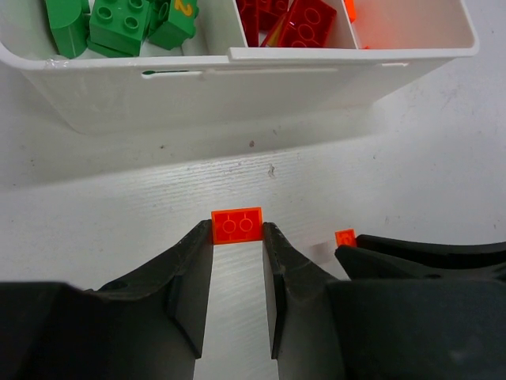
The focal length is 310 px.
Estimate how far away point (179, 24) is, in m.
0.209
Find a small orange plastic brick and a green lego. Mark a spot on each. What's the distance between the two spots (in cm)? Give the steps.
Small orange plastic brick: pixel (234, 226), depth ≈ 15.0 cm
Green lego: pixel (120, 21), depth ≈ 19.6 cm
Offset in the image plane ≈ 14.7 cm
Depth offset = 19.6 − 15.0 = 4.6 cm
Total distance = √(offset in the image plane² + depth offset²) = √(14.7² + 4.6²) = 15.4 cm
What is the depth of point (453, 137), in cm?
33.9
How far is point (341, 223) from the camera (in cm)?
26.5
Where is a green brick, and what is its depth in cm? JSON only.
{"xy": [171, 25], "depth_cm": 20.8}
